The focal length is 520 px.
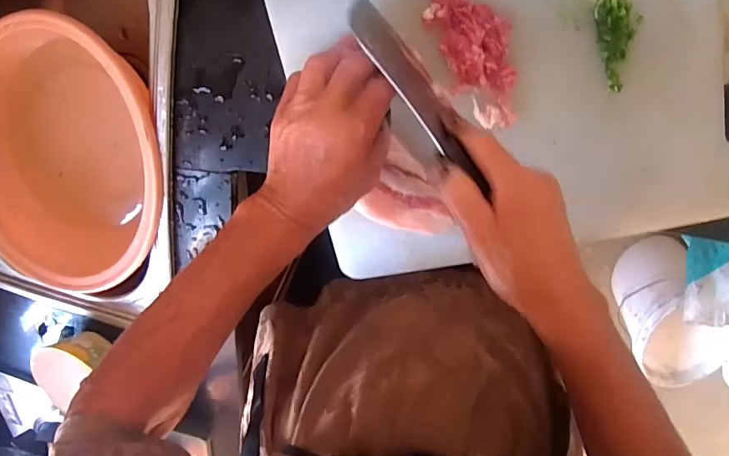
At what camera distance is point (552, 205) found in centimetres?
31.0

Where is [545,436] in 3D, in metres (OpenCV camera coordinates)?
(0.148, 0.169, 0.375)

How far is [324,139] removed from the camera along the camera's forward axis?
1.159ft

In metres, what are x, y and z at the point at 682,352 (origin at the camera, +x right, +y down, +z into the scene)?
(0.882, 0.341, 1.197)

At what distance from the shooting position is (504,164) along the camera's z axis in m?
0.318

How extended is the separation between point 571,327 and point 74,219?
675mm

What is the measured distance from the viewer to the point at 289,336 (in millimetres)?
511

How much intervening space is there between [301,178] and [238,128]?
130mm

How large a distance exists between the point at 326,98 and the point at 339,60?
0.031 m

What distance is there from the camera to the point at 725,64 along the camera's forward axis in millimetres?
368

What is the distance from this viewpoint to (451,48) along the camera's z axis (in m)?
0.385

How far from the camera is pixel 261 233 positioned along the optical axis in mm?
365

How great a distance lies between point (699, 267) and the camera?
83.5cm

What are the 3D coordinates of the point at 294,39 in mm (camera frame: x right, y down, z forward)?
(-57, -156, 402)

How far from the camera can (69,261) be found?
28.09 inches

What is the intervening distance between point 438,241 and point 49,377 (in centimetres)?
49.5

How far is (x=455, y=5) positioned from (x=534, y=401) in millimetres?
322
